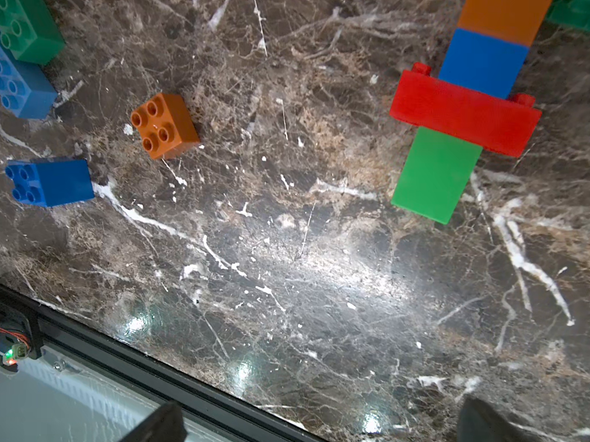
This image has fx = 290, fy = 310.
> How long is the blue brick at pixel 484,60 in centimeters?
3.1
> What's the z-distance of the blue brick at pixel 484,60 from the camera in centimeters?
12.7
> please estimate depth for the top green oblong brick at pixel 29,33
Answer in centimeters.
20.4
